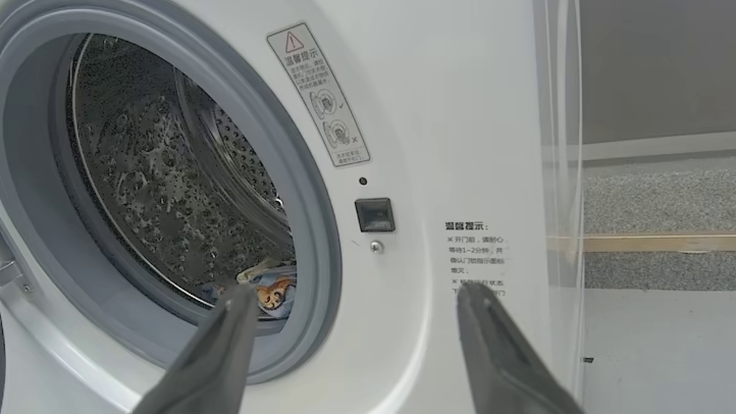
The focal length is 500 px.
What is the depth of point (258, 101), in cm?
30.4
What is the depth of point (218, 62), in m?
0.30
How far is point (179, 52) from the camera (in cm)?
30.5
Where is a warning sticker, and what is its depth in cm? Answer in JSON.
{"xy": [295, 45], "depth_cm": 27.9}
